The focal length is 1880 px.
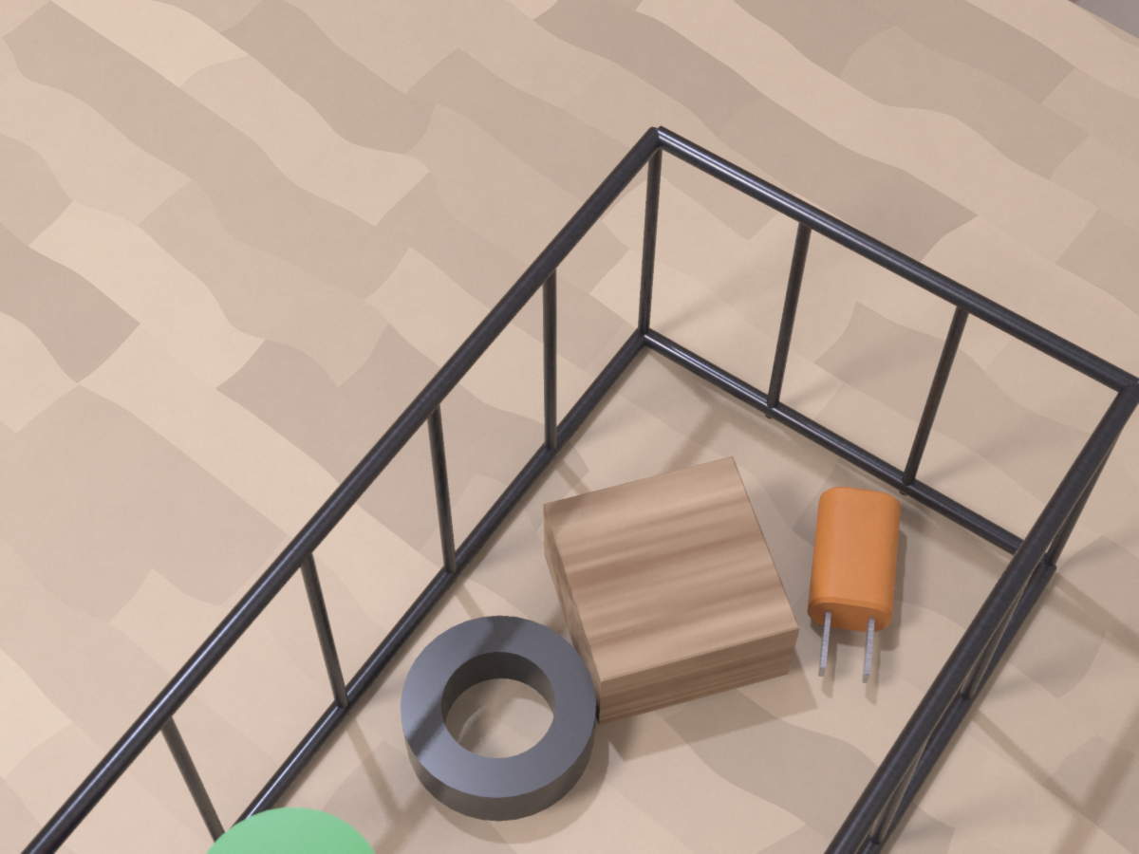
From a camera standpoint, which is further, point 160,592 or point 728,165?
point 160,592

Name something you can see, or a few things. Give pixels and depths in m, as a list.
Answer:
- block (668, 589): 0.530 m
- charger (854, 565): 0.551 m

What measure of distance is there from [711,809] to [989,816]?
78 mm

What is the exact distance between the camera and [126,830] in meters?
0.527

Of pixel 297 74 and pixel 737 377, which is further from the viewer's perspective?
pixel 297 74

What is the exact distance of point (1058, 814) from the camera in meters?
0.531

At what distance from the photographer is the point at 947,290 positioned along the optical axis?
1.625ft

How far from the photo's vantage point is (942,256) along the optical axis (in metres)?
0.631

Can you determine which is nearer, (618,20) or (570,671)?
(570,671)

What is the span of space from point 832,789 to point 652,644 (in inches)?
2.68

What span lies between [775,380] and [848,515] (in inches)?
1.94

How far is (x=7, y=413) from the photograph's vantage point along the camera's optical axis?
59.8 centimetres

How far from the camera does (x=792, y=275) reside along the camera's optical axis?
533 millimetres

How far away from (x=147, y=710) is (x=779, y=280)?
0.279 m

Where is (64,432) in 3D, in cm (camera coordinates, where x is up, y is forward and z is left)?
(-0.2, 59.4, 15.9)

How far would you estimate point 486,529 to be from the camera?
570mm

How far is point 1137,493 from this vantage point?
23.02 inches

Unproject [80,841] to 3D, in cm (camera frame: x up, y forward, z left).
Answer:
(-11.6, 52.6, 13.6)
